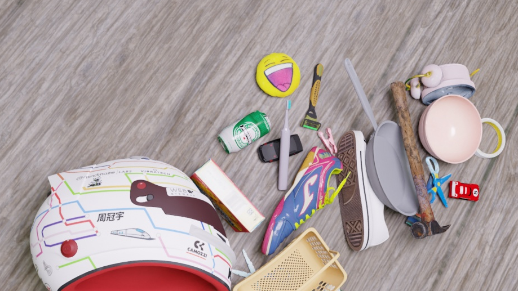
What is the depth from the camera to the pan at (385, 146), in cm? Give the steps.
Edges: (349, 60), (386, 206)
True size across the line of sight ≈ 30.4 cm
Size in the image = √((386 − 349)² + (206 − 60)²) = 151 px
Focal length ≈ 520 px
Distance = focal length × true size ÷ size in the image = 520 × 30.4 ÷ 151 = 104.7 cm
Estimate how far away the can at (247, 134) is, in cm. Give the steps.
Edges: (222, 145), (268, 117)
True size across the line of sight ≈ 10.7 cm
Size in the image = √((268 − 222)² + (145 − 117)²) = 54 px
Distance = focal length × true size ÷ size in the image = 520 × 10.7 ÷ 54 = 103.0 cm
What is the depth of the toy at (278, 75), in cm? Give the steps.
Edges: (255, 75), (300, 75)
True size across the line of sight ≈ 9.2 cm
Size in the image = 300 − 255 = 45 px
Distance = focal length × true size ÷ size in the image = 520 × 9.2 ÷ 45 = 106.3 cm
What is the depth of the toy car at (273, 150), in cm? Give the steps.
Edges: (258, 156), (300, 141)
True size across the line of sight ≈ 9.1 cm
Size in the image = √((300 − 258)² + (156 − 141)²) = 45 px
Distance = focal length × true size ÷ size in the image = 520 × 9.1 ÷ 45 = 105.2 cm
